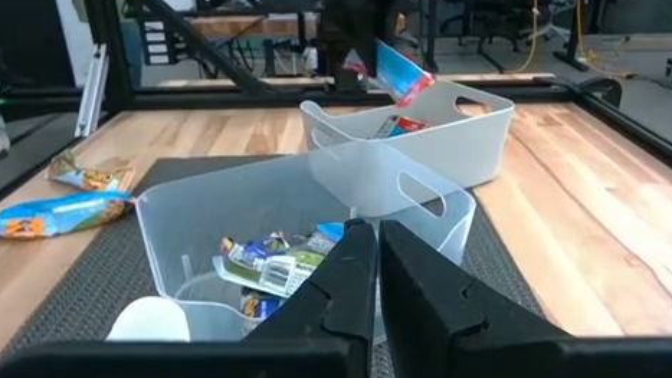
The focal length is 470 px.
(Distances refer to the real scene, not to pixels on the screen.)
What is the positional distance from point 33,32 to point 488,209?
3.520 m

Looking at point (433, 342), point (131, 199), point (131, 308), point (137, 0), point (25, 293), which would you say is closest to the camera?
point (433, 342)

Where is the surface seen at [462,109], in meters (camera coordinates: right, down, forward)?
(0.164, -0.103, 0.604)

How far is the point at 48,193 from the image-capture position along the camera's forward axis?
0.503 m

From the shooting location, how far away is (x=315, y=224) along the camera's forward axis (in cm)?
39.9

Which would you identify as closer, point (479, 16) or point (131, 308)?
point (131, 308)

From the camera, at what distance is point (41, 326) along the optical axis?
1.067 ft

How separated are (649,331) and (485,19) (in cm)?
326.0

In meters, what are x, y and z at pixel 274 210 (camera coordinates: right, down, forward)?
(-0.049, 0.017, 0.376)

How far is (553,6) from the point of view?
10.613 feet

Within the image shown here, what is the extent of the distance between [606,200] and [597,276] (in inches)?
5.32

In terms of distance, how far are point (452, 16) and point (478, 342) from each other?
3.525 m

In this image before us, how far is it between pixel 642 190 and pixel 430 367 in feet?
1.661

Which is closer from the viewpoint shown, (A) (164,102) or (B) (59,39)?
(A) (164,102)

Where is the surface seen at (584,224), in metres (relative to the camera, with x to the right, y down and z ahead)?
(0.226, 0.032, 0.424)

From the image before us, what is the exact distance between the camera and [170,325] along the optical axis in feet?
0.693

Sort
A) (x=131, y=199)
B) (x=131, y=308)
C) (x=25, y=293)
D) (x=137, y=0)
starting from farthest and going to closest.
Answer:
(x=137, y=0) > (x=131, y=199) > (x=25, y=293) > (x=131, y=308)

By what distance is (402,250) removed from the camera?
0.290ft

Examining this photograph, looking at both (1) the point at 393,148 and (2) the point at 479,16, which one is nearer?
(1) the point at 393,148

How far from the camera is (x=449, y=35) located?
3360mm

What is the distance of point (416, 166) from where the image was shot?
1.145ft

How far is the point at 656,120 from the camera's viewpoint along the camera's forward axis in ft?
8.645

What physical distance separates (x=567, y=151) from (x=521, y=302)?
30.6cm
